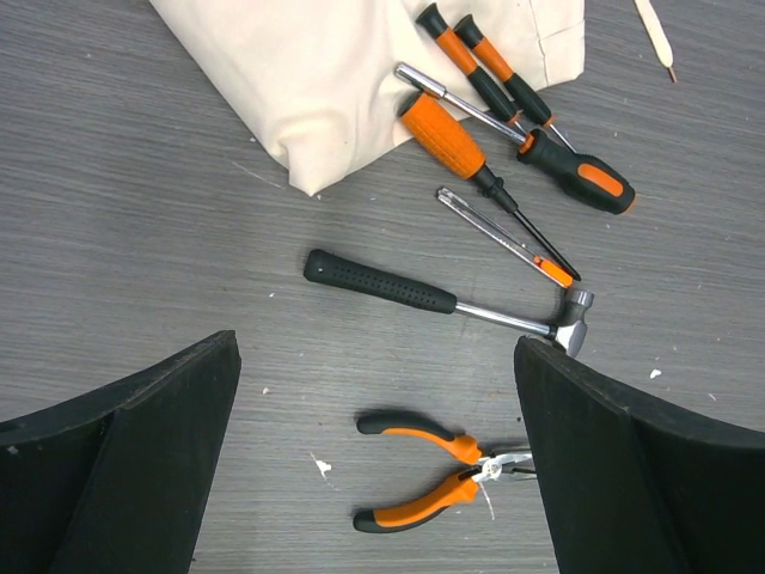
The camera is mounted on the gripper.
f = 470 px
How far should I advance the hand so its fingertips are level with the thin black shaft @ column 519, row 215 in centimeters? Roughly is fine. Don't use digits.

Seventeen centimetres

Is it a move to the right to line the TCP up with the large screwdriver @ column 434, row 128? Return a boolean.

True

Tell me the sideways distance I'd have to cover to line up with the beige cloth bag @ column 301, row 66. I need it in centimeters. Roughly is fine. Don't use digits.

Left by five centimetres

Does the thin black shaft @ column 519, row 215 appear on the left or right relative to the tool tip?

Right

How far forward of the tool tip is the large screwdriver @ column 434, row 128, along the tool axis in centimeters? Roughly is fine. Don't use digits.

Nineteen centimetres

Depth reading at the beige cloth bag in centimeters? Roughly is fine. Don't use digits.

Twenty-eight centimetres

